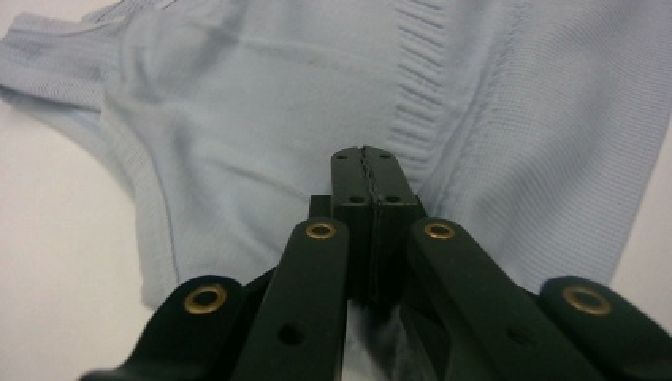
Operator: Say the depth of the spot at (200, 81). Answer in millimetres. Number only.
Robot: 161
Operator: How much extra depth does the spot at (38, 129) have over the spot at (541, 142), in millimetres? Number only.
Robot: 64
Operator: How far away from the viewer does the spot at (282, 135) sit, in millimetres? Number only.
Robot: 148
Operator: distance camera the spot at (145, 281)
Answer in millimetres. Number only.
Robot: 115
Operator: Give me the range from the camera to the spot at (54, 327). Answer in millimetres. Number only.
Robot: 124
